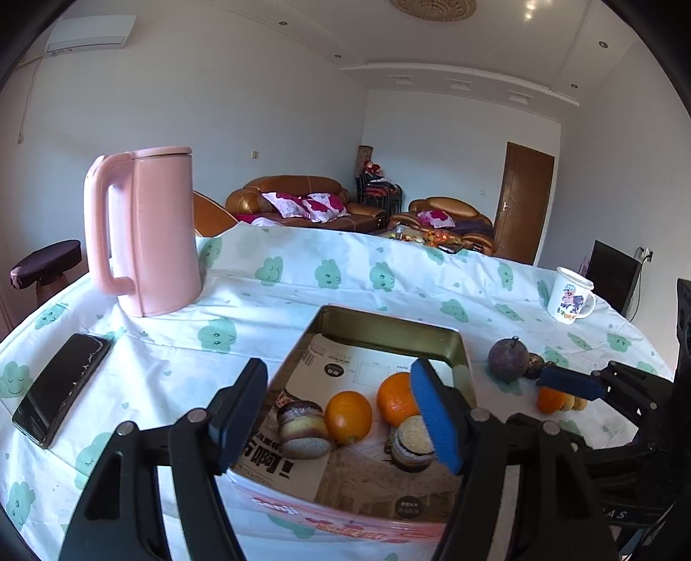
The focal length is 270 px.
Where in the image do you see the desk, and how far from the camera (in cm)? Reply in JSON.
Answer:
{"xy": [173, 358], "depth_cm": 22.1}

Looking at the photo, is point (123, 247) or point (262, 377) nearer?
point (262, 377)

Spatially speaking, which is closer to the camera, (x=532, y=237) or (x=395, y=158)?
(x=532, y=237)

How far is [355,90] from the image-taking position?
3.595 meters

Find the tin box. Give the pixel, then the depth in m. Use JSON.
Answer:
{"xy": [391, 330], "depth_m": 0.273}

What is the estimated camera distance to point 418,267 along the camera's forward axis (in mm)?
465

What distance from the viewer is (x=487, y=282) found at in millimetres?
469

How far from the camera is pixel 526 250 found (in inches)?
140.45

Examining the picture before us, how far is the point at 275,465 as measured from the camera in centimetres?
14.7

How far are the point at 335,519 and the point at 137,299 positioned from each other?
32.6cm

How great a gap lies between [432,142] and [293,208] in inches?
118.58

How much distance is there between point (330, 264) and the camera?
0.448 m

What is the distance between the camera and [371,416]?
174mm

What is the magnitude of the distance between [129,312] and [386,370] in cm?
33.3

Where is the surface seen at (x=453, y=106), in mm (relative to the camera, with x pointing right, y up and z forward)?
(1951, 3205, 3328)

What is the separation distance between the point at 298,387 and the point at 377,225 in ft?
11.263

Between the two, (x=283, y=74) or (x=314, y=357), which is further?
(x=283, y=74)

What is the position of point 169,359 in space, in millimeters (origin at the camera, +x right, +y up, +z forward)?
(-168, -64, 219)

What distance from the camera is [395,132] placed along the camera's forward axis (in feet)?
13.079
